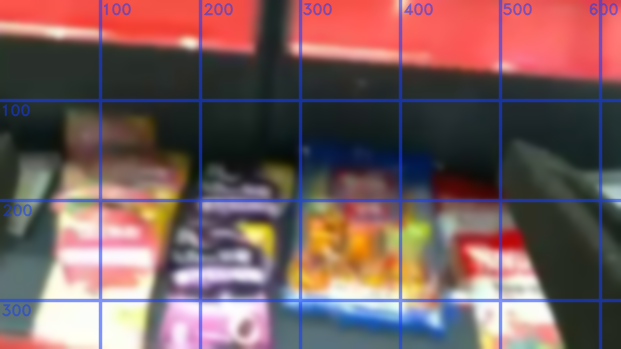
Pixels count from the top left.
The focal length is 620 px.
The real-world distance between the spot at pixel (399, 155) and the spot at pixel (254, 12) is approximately 47.8 cm.
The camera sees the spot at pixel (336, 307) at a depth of 61.7 cm.
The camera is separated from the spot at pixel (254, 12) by 31.0 cm.
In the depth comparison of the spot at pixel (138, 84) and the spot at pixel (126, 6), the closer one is the spot at pixel (126, 6).
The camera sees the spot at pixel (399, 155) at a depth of 76.6 cm.
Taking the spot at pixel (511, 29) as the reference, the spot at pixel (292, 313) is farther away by 31.0 cm.
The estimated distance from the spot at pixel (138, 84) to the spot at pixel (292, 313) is 31.5 cm.
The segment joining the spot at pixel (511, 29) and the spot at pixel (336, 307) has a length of 36.7 cm.
